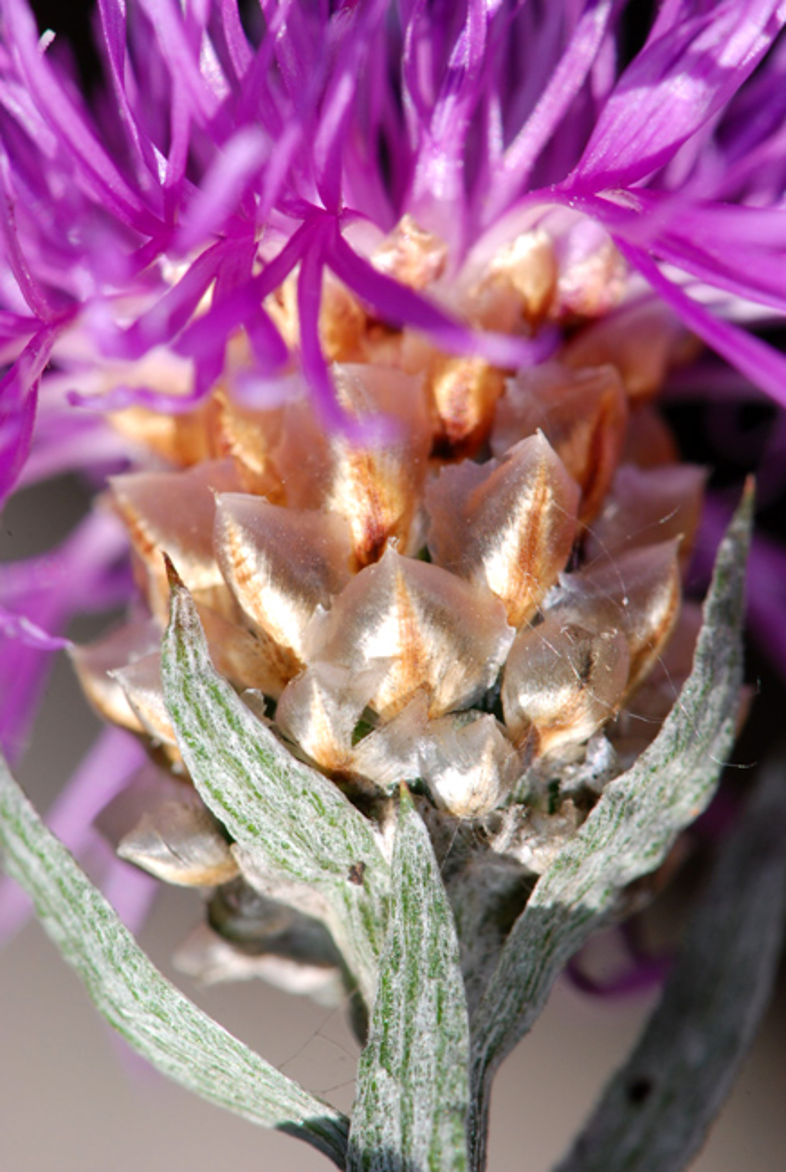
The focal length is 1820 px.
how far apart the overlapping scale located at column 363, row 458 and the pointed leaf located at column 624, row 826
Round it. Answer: They're about 1 centimeter apart.
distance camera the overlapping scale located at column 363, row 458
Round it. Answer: 4 centimeters.
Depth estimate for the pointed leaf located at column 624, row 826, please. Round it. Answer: About 4 centimeters.
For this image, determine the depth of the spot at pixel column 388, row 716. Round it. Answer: Roughly 4 centimeters from the viewpoint.
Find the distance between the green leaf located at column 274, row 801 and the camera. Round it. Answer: The depth is 4 centimeters.
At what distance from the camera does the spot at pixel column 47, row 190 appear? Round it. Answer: It's 5 centimeters away.
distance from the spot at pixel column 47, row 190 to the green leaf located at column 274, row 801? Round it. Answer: approx 2 centimeters
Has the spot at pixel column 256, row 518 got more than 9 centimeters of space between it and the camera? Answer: no
